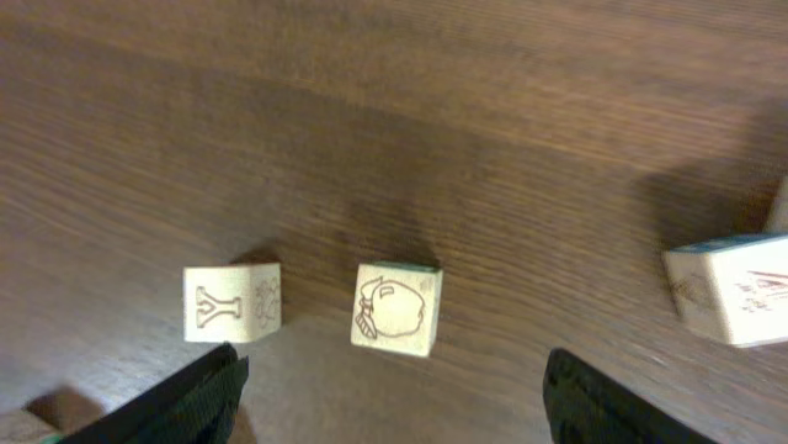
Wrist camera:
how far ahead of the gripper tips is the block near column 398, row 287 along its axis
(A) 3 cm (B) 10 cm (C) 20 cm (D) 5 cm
(D) 5 cm
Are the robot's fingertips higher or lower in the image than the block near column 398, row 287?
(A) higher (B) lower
(B) lower
